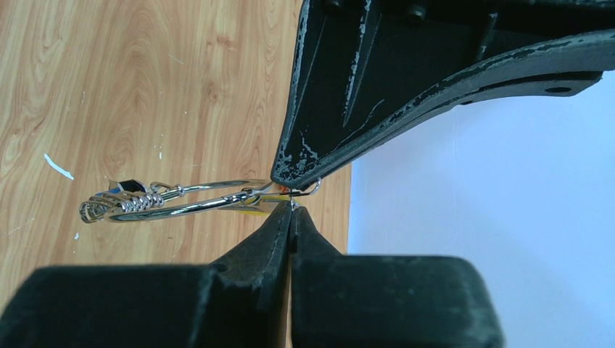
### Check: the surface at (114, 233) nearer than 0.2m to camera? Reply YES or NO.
NO.

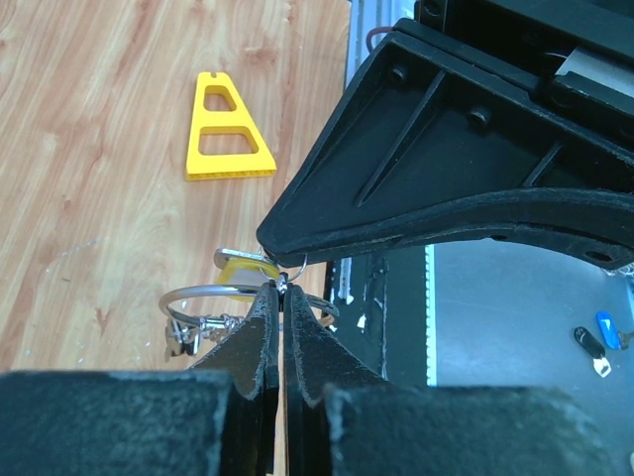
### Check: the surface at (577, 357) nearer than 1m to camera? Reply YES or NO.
YES.

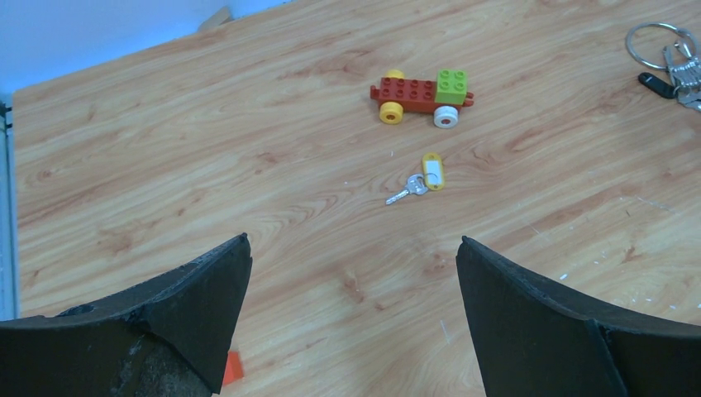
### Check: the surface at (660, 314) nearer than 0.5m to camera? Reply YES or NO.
YES.

